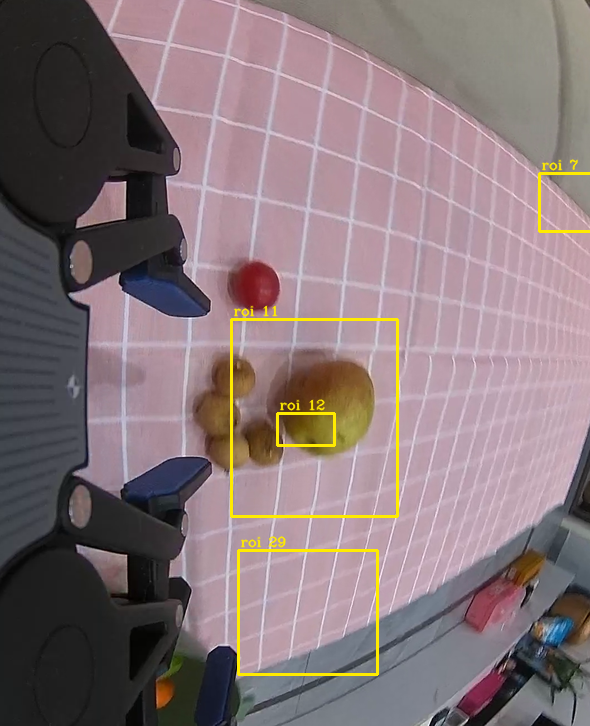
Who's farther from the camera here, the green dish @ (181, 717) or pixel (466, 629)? I'd go with pixel (466, 629).
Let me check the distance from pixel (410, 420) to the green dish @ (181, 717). Close to 35.1 centimeters.
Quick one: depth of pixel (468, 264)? About 38.4 centimeters from the camera.
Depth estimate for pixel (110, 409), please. 23.0 centimeters from the camera.
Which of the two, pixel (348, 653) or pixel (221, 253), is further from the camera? pixel (348, 653)
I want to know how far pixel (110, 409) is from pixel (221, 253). Somewhere around 11.6 centimeters.
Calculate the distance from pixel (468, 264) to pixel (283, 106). Straight line: 24.1 centimeters.
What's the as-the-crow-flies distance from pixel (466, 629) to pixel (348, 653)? Somewhere around 89.4 centimeters.
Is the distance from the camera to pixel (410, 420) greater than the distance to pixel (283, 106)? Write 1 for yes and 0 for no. 1
